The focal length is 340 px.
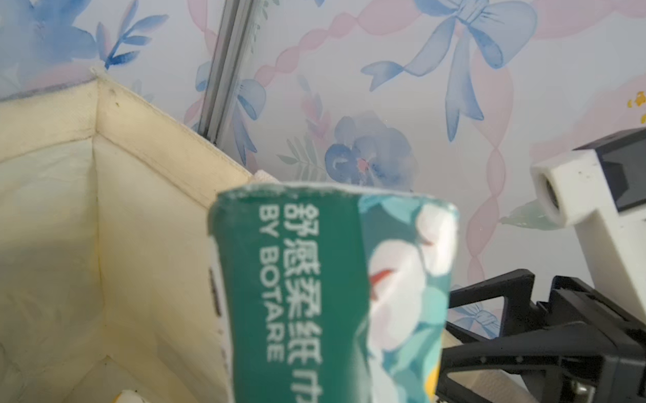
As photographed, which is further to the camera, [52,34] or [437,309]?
[52,34]

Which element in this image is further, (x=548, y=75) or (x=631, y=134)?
(x=548, y=75)

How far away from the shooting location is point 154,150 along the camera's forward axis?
176mm

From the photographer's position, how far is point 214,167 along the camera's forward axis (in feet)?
0.576

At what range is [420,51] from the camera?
456mm

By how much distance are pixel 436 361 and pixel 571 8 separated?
0.438 metres

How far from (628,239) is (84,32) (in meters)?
0.501

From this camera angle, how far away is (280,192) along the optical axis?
62 mm

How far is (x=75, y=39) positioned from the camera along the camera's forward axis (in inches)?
15.38

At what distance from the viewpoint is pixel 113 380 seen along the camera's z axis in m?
0.320

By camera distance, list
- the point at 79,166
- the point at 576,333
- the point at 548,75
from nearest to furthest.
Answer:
the point at 576,333
the point at 79,166
the point at 548,75

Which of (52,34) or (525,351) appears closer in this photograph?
(525,351)

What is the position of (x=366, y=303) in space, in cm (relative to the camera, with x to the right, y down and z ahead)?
(0.8, 1.7, 6.0)

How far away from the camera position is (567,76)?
0.389 metres

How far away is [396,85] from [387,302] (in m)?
0.462

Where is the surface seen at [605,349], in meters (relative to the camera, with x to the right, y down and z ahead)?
(0.116, 0.057, 0.135)

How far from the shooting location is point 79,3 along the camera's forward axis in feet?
1.232

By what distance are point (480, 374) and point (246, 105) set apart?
556 millimetres

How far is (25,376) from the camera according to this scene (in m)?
0.243

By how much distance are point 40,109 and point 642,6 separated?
1.588ft

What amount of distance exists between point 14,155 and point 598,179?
262 mm

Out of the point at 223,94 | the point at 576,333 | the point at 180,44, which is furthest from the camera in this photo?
the point at 223,94

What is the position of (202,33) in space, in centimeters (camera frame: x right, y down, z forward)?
(-17.7, -22.7, 53.4)
